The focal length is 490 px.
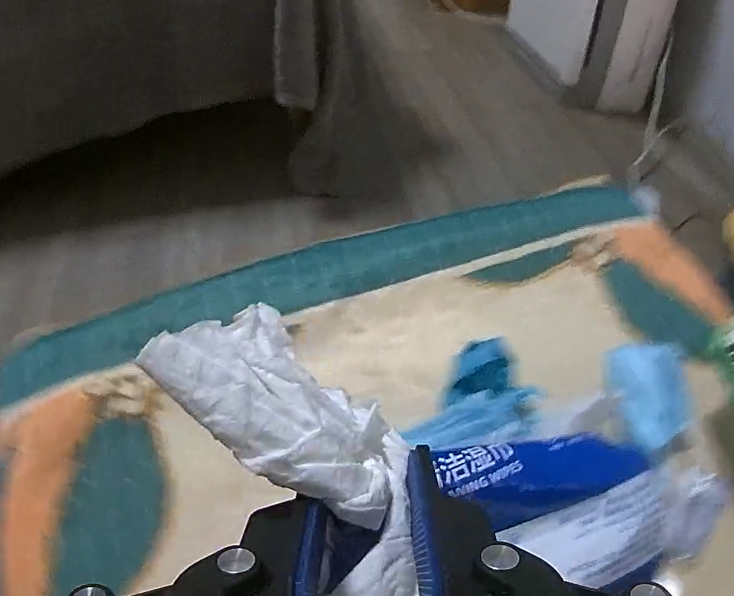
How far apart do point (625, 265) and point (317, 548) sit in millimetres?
322

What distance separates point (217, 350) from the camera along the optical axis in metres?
0.10

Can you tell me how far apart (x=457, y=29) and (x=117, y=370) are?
1.36 meters

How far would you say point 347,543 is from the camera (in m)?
0.10

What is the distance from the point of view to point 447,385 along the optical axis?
0.834 feet

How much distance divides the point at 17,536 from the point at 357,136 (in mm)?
796

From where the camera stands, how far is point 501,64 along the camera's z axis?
1107 millimetres

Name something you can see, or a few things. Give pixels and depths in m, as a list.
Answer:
- mat (450,307): 0.302 m
- bed (52,21): 0.496 m

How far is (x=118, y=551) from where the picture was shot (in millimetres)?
204

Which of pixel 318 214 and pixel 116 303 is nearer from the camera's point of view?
pixel 116 303

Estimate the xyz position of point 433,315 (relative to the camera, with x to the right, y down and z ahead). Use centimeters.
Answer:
(4.1, 1.1, 29.8)

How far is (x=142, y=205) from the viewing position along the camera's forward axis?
0.73m

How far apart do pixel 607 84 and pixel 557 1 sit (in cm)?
22.2

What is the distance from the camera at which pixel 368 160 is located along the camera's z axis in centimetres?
80.2

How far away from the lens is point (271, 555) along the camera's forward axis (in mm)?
76

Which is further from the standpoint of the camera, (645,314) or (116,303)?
(116,303)

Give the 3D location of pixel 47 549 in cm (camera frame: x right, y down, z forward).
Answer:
(-17.4, 13.0, 19.7)

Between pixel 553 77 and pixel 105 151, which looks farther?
pixel 553 77
